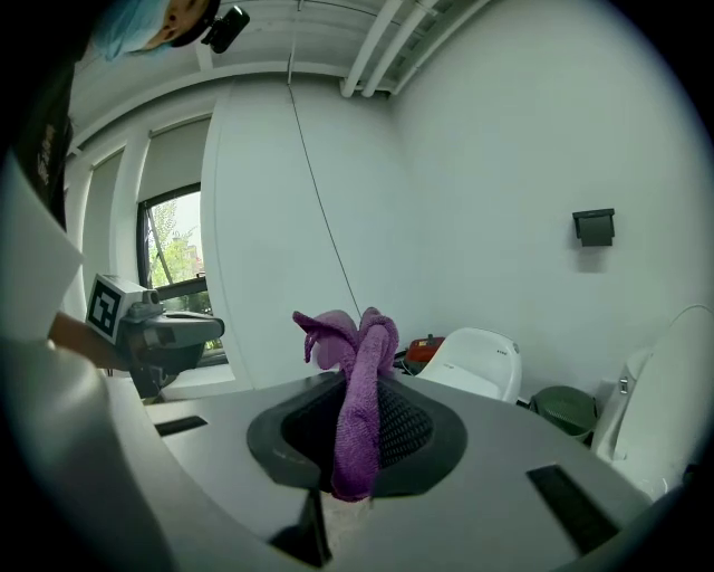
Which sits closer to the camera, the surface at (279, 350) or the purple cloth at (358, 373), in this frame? purple cloth at (358, 373)
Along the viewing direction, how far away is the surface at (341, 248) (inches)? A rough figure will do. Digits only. 43
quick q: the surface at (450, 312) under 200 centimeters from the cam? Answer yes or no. Yes.
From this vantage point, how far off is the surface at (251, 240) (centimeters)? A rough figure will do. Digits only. 89
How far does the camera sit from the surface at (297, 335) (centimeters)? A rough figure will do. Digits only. 101
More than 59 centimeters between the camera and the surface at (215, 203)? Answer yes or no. Yes.
